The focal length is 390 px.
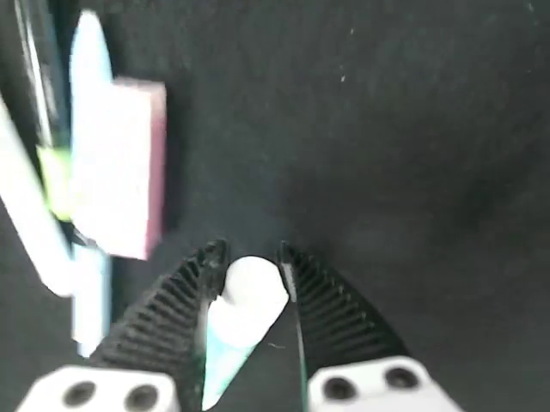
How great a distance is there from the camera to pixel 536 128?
0.127m

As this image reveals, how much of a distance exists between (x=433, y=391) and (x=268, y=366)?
0.403 ft

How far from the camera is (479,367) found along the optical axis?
0.571 feet

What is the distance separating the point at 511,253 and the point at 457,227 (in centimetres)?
2.4

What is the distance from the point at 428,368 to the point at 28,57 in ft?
0.649

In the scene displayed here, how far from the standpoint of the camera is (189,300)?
0.104 metres

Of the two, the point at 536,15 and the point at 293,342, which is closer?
the point at 536,15

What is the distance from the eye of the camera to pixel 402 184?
0.139 meters

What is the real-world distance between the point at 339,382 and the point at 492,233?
9.9 cm

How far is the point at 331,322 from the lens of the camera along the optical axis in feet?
0.315

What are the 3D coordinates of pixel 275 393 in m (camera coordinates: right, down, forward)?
(0.003, 0.095, 0.193)

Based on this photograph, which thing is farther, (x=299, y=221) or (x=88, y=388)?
(x=299, y=221)

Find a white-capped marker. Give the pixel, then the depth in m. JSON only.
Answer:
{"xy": [250, 293], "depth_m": 0.124}

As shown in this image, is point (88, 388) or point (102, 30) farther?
point (102, 30)

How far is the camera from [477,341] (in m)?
0.167

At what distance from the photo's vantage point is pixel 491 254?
0.149 m

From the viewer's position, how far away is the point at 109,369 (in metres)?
0.080

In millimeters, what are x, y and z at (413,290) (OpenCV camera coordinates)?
(58, 37, 159)
